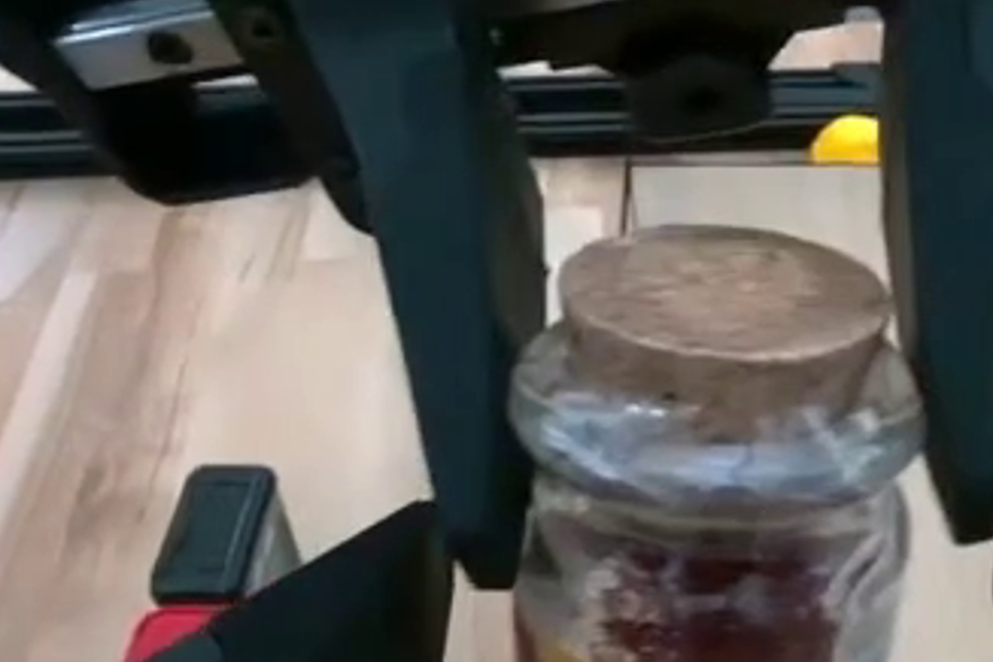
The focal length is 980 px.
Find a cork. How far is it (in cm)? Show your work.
Location: (727, 317)
Edges: (569, 332), (882, 332)
Size in pixels = 882 - 569 = 313 px
True size ~ 2.6 cm
Depth = focal length * true size / size in pixels = 980 * 2.6 / 313 = 8.1 cm
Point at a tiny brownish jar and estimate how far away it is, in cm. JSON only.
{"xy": [718, 417], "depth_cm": 7.9}
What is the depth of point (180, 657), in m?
0.07
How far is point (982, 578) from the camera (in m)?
0.27
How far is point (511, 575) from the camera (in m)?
0.09
